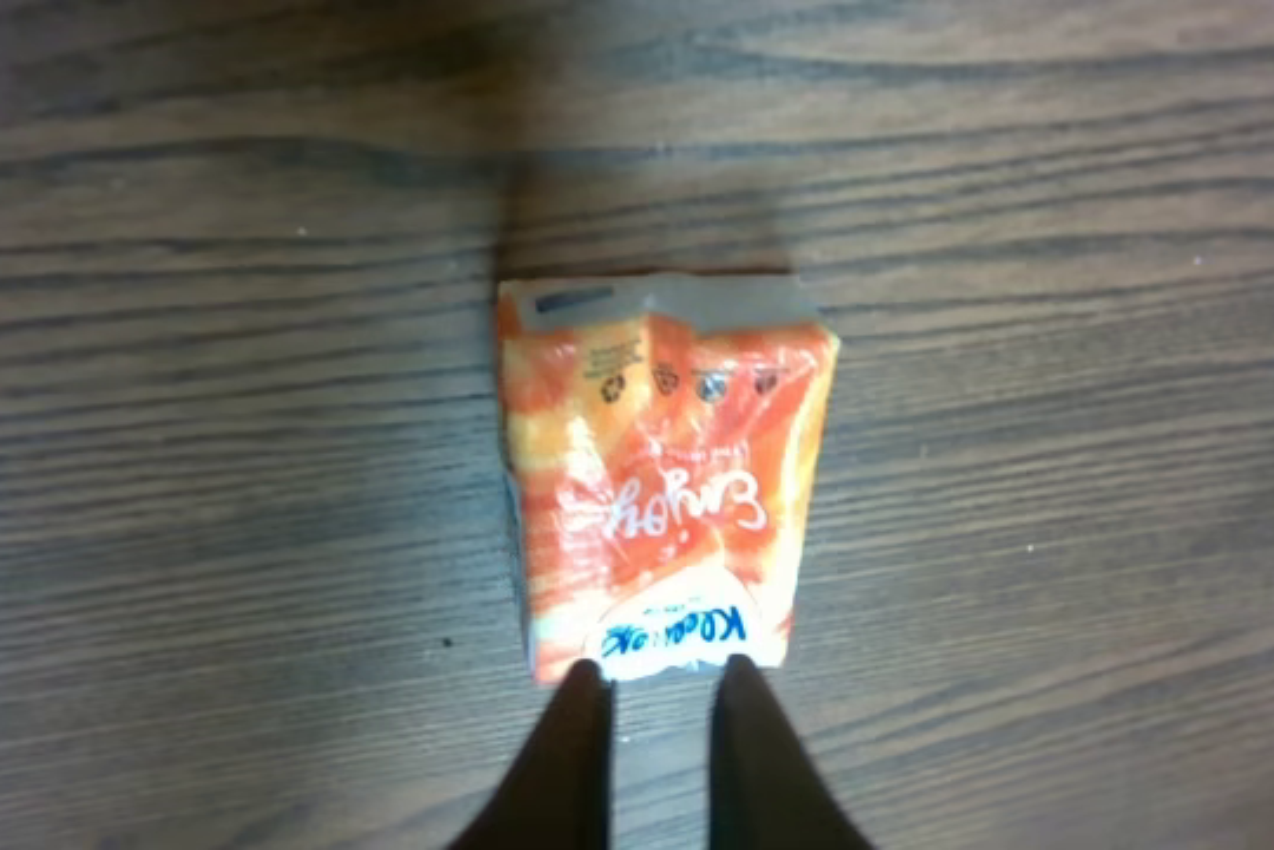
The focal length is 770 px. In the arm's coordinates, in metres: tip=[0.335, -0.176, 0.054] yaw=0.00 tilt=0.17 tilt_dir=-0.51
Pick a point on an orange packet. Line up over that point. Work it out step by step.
Orange packet: pixel (666, 367)
Spot straight below the gripper: (614, 522)
Error right in the image ≈ 0.009 m
Error up in the image ≈ 0.026 m
Image right, in the arm's axes = (cos(yaw), sin(yaw)) = (cos(0.00), sin(0.00)) = (1.000, 0.000)
Image up, in the arm's axes = (-sin(yaw), cos(yaw)) = (0.000, 1.000)
Move = error right * image right + error up * image up = 0.009 * (1.000, 0.000) + 0.026 * (0.000, 1.000) = (0.009, 0.026) m
Goal = tip + move = (0.335, -0.176) + (0.009, 0.026) = (0.344, -0.150) m
Distance to move = sqrt(0.009^2 + 0.026^2) = 0.028 m
Lined up already (within 0.02 m)? 0.028 >= 0.02, so no
